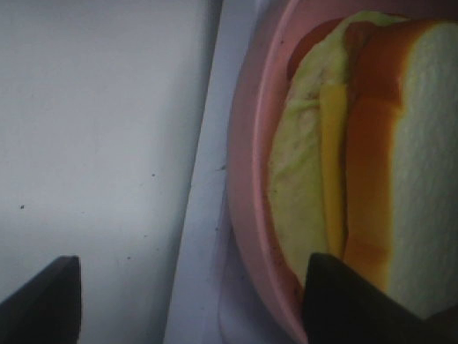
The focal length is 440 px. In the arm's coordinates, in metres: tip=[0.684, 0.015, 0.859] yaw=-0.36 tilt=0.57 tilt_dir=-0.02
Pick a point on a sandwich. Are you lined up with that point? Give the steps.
Sandwich: at (432, 153)
Going straight down, the gripper lands at: (73, 202)
Offset right in the image ≈ 0.107 m
Offset up in the image ≈ 0.030 m
Image right, in the arm's axes = (cos(yaw), sin(yaw)) = (cos(-0.36), sin(-0.36)) = (0.936, -0.352)
Image up, in the arm's axes = (-sin(yaw), cos(yaw)) = (0.352, 0.936)
Move = offset right × image right + offset up × image up = 0.107 × (0.936, -0.352) + 0.030 × (0.352, 0.936) = (0.111, -0.010) m
Target = tip + move = (0.684, 0.015) + (0.111, -0.010) = (0.795, 0.005) m
Length of the move = √(0.111² + (-0.010)²) = 0.111 m
Lined up (within 0.02 m)? 0.111 ≥ 0.02, so no
